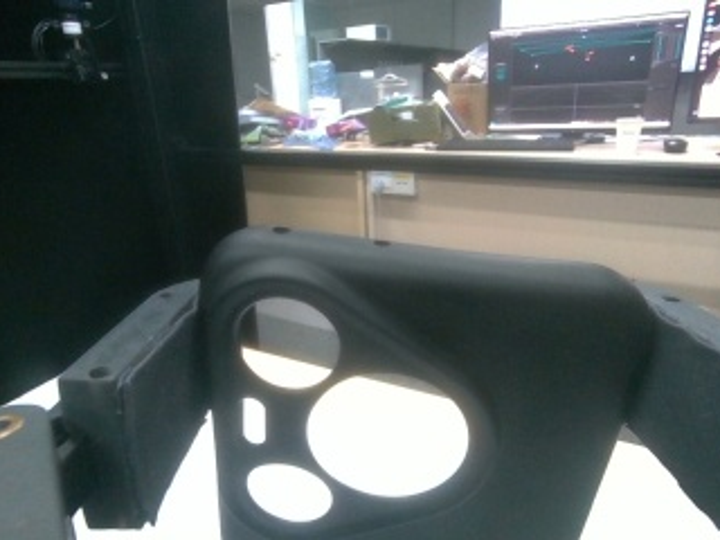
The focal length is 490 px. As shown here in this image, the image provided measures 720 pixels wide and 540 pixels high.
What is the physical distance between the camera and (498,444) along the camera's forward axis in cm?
8.7

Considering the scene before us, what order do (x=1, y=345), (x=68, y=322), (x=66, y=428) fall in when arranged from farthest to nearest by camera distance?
(x=68, y=322) > (x=1, y=345) > (x=66, y=428)

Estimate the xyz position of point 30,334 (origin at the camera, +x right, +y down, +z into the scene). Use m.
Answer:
(-0.866, 0.168, 1.284)

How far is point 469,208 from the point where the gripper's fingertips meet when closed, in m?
1.580

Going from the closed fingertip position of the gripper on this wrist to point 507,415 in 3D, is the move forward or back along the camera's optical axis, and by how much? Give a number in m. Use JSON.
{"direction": "back", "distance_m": 0.027}

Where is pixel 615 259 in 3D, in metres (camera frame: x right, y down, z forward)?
(0.785, -0.031, 1.490)

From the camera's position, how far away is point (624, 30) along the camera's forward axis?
61.20 inches

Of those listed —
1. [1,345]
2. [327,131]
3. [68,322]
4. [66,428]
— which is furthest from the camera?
[327,131]

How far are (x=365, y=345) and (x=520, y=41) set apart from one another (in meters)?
1.887

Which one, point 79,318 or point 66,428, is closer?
point 66,428

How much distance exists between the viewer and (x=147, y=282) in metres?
1.601

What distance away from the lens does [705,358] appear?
0.074 metres

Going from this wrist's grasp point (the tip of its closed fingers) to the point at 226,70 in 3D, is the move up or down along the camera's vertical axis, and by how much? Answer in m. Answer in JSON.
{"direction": "up", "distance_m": 0.552}

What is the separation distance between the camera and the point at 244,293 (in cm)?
8.2

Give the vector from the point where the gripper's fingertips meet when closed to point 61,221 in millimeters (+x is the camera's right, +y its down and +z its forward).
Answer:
(-814, -137, 1208)

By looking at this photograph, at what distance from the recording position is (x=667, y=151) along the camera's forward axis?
1.402 metres

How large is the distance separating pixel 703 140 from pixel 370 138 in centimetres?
106.4

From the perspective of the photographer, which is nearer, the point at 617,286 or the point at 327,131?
the point at 617,286

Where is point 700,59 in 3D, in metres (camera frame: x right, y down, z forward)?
(1.061, -0.656, 1.502)

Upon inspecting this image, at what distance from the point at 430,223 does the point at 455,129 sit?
370 millimetres

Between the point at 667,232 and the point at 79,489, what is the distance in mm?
1617

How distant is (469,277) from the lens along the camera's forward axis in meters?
0.080

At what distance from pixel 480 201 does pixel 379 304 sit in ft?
5.238

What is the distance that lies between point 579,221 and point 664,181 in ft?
0.921

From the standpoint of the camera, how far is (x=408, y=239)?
1.779 meters

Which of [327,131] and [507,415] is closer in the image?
[507,415]

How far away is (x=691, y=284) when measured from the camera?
1407mm
